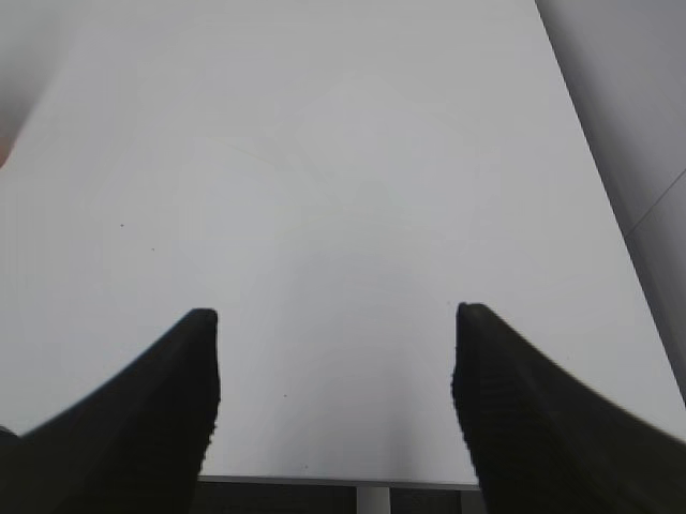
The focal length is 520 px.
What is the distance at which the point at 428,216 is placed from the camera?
0.426 m

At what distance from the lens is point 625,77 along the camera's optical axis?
499 mm

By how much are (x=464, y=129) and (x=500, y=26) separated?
0.617 ft

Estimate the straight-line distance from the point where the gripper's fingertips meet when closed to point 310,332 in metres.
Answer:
0.239

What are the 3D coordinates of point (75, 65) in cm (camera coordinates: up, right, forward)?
(15.8, -24.8, 48.8)

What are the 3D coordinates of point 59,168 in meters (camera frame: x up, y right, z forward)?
(0.054, -0.224, 0.415)

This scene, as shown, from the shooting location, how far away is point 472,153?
1.556 feet

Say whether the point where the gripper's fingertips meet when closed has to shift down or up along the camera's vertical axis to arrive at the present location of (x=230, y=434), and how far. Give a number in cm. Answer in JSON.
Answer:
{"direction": "down", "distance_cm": 9.1}

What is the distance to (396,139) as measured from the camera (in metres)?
0.475

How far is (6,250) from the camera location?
1.207 ft

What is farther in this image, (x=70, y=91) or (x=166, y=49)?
(x=166, y=49)

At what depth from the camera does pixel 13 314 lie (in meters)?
0.341

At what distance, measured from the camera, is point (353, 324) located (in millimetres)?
362

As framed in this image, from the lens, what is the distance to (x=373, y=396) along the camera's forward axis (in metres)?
0.334

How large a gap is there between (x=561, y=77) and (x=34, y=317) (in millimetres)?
525

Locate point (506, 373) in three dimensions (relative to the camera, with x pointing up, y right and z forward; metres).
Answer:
(-0.023, 0.028, 0.090)

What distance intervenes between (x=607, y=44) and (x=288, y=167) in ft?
1.145

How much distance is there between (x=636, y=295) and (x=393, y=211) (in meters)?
0.194

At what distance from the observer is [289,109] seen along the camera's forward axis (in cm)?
48.3

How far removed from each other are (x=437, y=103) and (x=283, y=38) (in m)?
0.175

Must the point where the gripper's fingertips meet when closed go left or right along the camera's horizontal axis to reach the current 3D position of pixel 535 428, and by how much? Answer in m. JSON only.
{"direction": "right", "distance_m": 0.030}

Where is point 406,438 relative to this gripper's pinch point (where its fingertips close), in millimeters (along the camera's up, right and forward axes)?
(-97, 39, 200)

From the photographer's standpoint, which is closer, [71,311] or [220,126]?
[71,311]

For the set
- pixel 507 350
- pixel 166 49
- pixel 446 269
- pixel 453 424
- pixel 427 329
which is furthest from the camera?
pixel 166 49

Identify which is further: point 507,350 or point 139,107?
point 139,107

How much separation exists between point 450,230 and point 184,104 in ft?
0.853

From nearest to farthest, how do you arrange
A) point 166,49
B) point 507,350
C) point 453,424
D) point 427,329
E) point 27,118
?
1. point 507,350
2. point 453,424
3. point 427,329
4. point 27,118
5. point 166,49
